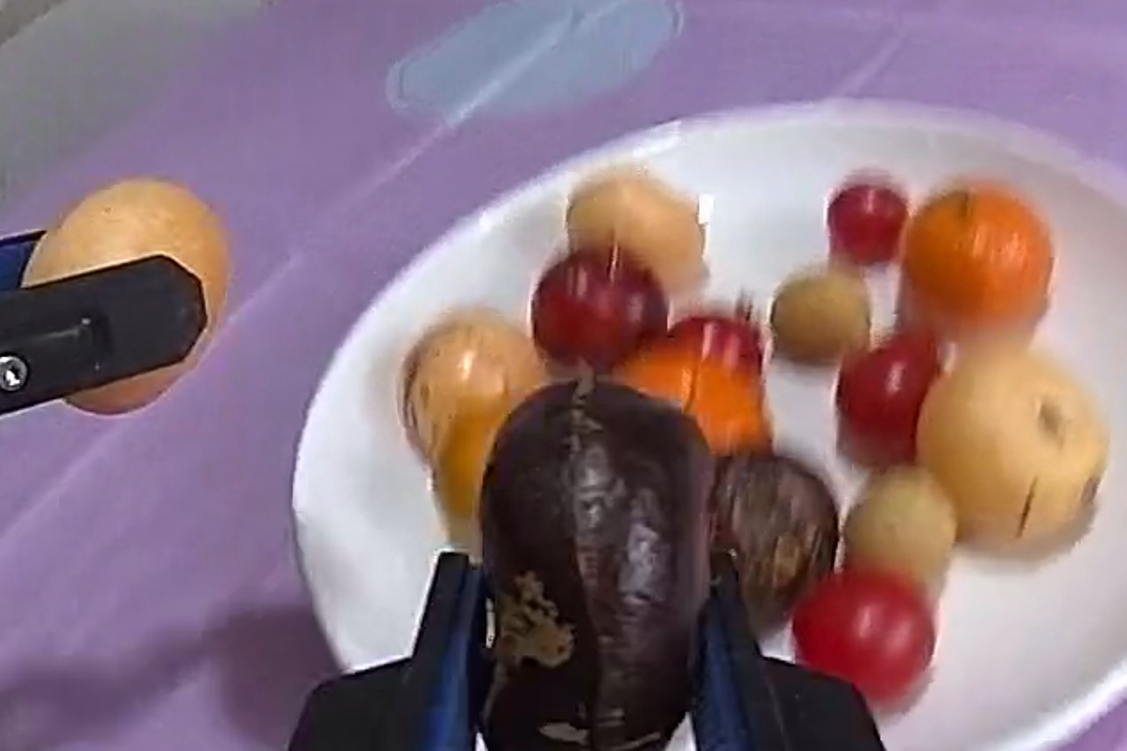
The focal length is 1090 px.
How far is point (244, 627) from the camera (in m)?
0.31
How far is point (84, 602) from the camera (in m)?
0.33
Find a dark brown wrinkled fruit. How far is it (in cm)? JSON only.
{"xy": [591, 499], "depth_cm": 10.3}
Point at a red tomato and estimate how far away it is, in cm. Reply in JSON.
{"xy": [858, 627], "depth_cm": 21.8}
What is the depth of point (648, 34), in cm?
55.1
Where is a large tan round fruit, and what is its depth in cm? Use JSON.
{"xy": [137, 219], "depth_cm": 18.0}
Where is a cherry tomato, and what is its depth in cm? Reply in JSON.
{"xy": [600, 299], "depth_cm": 31.6}
